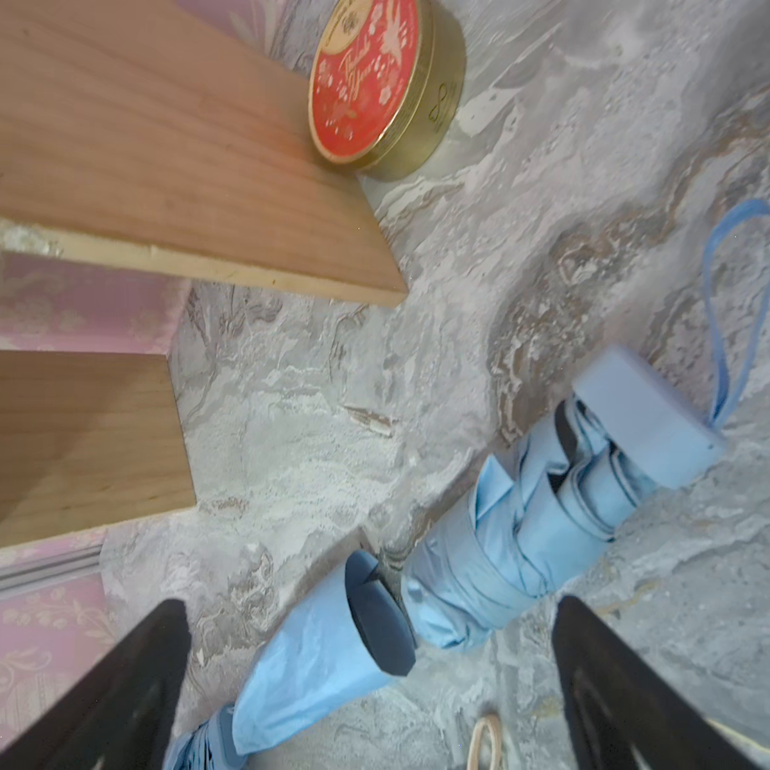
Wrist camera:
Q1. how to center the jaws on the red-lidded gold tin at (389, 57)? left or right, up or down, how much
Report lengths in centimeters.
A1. 1.2 to the right and 12.8 up

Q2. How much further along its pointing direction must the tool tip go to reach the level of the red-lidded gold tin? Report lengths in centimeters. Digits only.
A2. 22.0

